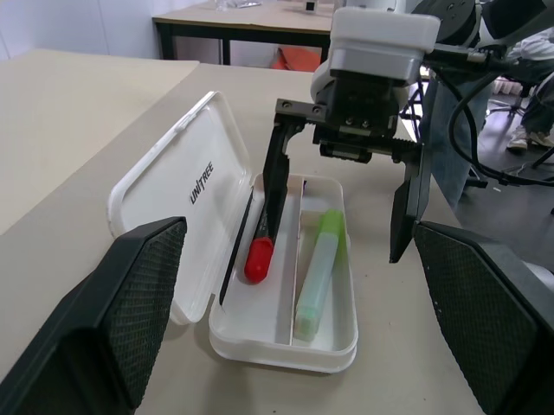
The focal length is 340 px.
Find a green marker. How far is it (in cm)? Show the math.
Pixel: (315, 271)
Edge pixels: (308, 272), (329, 277)
Apparent span = sqrt((329 - 308)**2 + (277 - 272)**2) = 22 px
Real span ~ 1.5 cm
Depth = focal length * real span / apparent span = 340 * 1.5 / 22 = 23.2 cm
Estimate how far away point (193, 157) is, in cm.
22.8
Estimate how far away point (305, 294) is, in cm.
22.0
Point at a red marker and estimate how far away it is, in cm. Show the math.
Pixel: (258, 258)
Edge pixels: (252, 242), (273, 248)
Apparent span = sqrt((273 - 252)**2 + (248 - 242)**2) = 22 px
Real span ~ 1.6 cm
Depth = focal length * real span / apparent span = 340 * 1.6 / 22 = 24.7 cm
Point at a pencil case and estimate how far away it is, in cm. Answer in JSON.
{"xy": [177, 186], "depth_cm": 20.3}
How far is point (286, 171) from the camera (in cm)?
24.9
